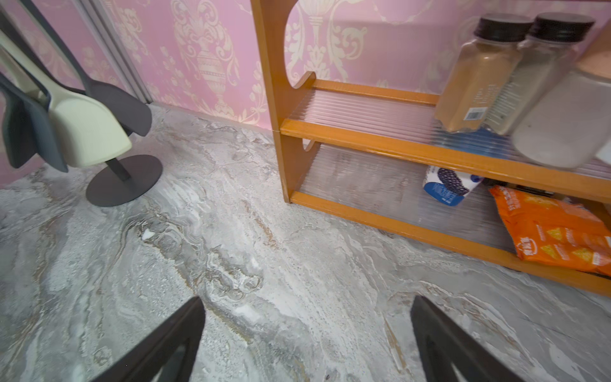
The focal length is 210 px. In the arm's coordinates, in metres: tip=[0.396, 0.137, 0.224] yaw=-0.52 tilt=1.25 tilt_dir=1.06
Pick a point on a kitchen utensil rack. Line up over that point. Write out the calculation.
Kitchen utensil rack: at (372, 110)
Going straight down, the gripper lands at: (311, 375)
Gap right in the picture ≈ 0.091 m
Gap up in the picture ≈ 0.260 m
Picture right, in the arm's axes = (cos(yaw), sin(yaw)) = (cos(-0.52), sin(-0.52)) = (0.868, -0.497)
Picture up, in the arm's axes = (-sin(yaw), cos(yaw)) = (0.497, 0.868)
Move = gap right * picture right + gap up * picture up = 0.091 * (0.868, -0.497) + 0.260 * (0.497, 0.868) = (0.208, 0.180) m
Goal = tip + move = (0.396, 0.137) + (0.208, 0.180) = (0.604, 0.317) m
Length of the move = sqrt(0.208^2 + 0.180^2) = 0.275 m
Lined up before moving (within 0.02 m)? 0.275 >= 0.02, so no
